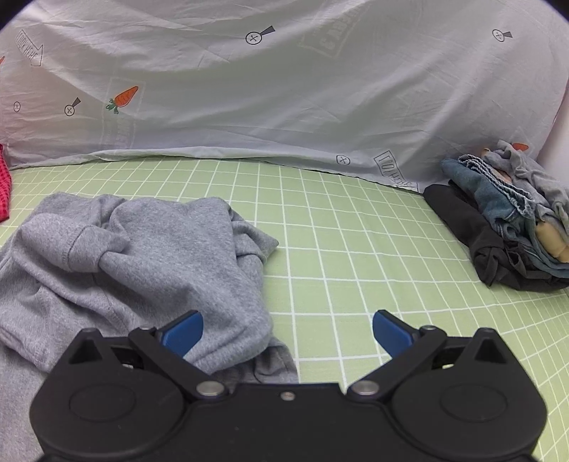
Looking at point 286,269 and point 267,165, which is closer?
point 286,269

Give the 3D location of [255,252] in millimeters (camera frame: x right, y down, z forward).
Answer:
(-34, 6, 252)

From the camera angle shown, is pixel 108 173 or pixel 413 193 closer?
pixel 108 173

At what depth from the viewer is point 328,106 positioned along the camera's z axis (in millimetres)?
439

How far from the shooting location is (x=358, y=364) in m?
0.21

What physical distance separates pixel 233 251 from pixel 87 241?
12.7 cm

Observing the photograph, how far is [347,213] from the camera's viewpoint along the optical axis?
0.40 meters

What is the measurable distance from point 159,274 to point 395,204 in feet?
1.35

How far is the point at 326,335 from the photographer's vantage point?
229 mm

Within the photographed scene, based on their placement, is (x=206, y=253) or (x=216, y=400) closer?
(x=216, y=400)

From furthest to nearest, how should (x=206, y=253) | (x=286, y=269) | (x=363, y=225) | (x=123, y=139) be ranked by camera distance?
(x=123, y=139) → (x=363, y=225) → (x=286, y=269) → (x=206, y=253)

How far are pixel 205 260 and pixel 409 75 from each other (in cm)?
46.5

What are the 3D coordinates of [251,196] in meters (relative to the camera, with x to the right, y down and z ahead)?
(-0.058, -0.075, 0.388)

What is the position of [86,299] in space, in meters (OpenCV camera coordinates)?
(-0.149, 0.039, 0.148)

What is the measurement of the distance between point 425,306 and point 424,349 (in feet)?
0.76

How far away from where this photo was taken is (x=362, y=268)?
0.30 m

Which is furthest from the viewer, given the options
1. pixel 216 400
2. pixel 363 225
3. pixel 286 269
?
pixel 363 225

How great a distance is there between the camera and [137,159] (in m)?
0.44

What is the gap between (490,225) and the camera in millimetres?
319

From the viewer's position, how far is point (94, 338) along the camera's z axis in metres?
0.07

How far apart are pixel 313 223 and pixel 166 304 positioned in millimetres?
235

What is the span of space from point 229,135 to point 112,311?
1.344 ft

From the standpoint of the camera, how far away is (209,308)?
0.571 feet
